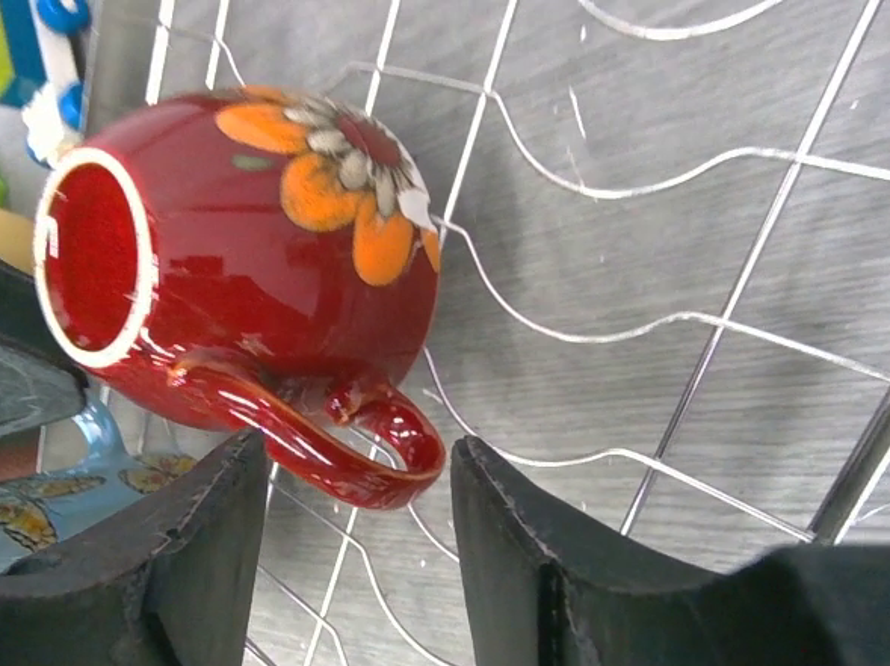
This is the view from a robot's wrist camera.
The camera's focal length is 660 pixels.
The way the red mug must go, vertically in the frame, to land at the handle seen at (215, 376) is down.
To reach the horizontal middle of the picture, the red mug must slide right.
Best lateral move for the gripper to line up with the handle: left.
